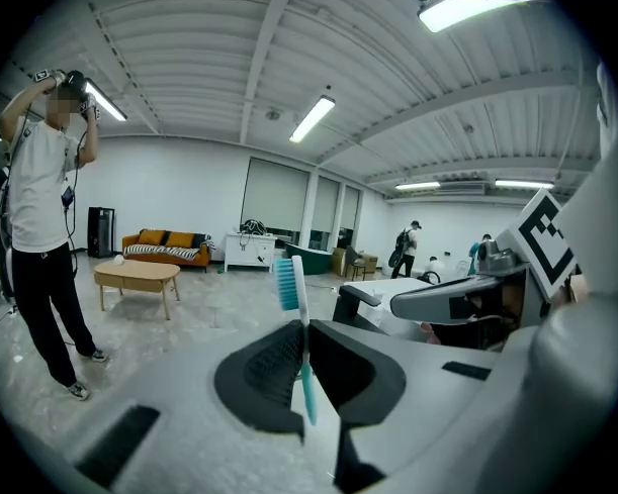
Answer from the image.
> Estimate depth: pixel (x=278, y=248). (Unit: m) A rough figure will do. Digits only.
3.9
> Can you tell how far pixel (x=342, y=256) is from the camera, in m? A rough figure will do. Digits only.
3.9
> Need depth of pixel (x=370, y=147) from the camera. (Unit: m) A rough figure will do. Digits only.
2.7
